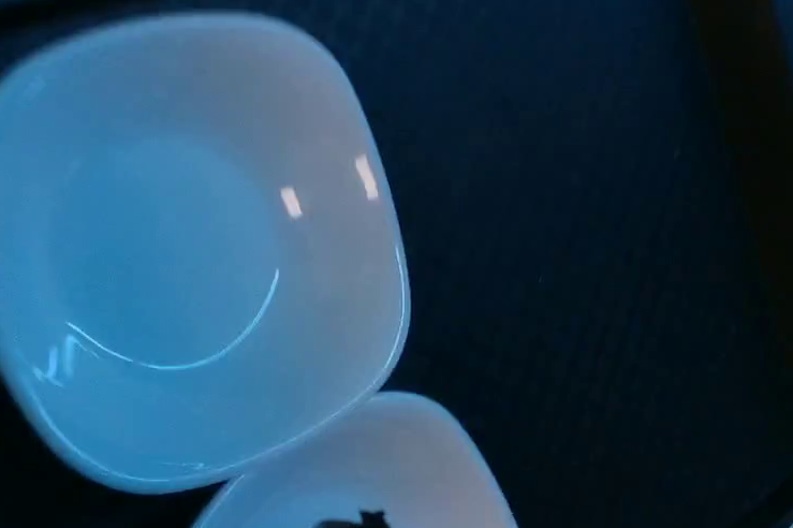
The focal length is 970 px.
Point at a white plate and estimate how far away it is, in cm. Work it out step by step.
Position in the image: (182, 254)
Edge pixels: (114, 25), (245, 461)
Size in pixels = sqrt((245 - 114)^2 + (461 - 25)^2) = 455 px
Physical size ≈ 12.0 cm
Depth = focal length * physical size / size in pixels = 970 * 12.0 / 455 = 25.6 cm
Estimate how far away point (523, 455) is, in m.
0.36
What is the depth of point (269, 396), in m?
0.28
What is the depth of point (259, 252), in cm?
29.2
